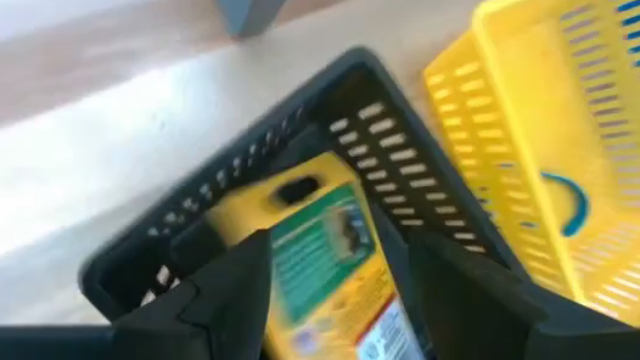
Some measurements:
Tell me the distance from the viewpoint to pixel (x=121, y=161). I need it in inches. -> I'd say 6.1in.
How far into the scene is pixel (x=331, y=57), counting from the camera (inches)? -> Its depth is about 7.2in.
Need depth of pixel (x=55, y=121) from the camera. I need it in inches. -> Close to 5.8in.
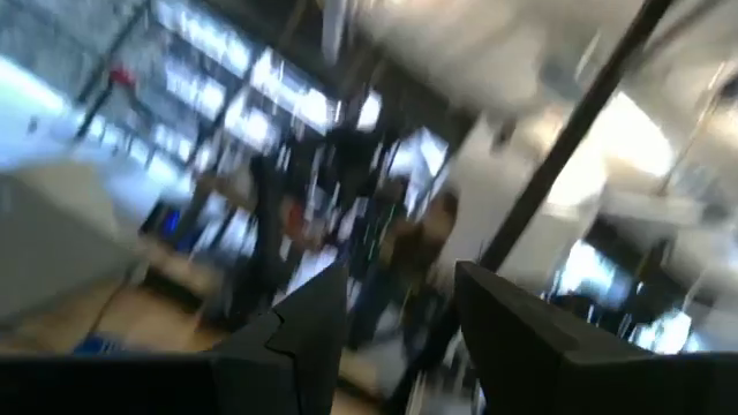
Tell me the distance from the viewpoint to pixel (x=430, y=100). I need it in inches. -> I'd say 144.4in.
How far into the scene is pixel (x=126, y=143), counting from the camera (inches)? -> Its depth is about 145.6in.
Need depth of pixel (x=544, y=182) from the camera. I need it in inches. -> Close to 28.9in.
